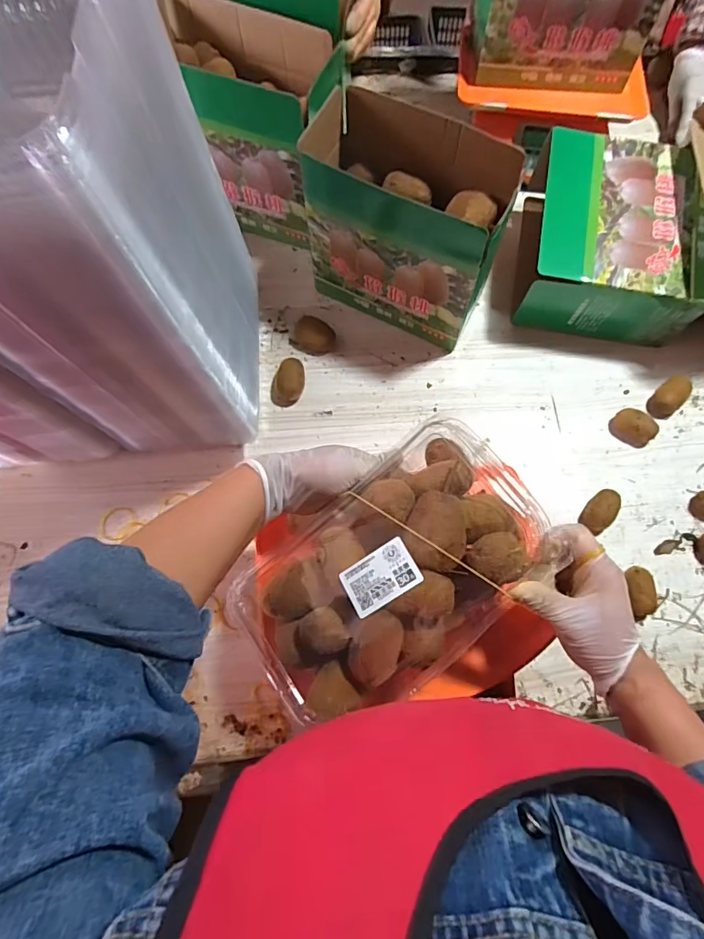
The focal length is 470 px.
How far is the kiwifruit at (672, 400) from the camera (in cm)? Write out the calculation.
Endpoints: (688, 377), (651, 416)
Actual size ≈ 7.9 cm
Size in the image = √((688 − 651)² + (416 − 377)²) = 54 px
Distance = focal length × actual size ÷ size in the image = 470 × 7.9 ÷ 54 = 68.8 cm
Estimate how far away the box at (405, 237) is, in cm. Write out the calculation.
Endpoints: (297, 144), (501, 238)
Actual size ≈ 30.8 cm
Size in the image = √((501 − 297)² + (238 − 144)²) = 225 px
Distance = focal length × actual size ÷ size in the image = 470 × 30.8 ÷ 225 = 64.3 cm
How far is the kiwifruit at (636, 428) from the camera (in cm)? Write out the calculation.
Endpoints: (617, 412), (648, 443)
Actual size ≈ 6.3 cm
Size in the image = √((648 − 617)² + (443 − 412)²) = 44 px
Distance = focal length × actual size ÷ size in the image = 470 × 6.3 ÷ 44 = 67.3 cm
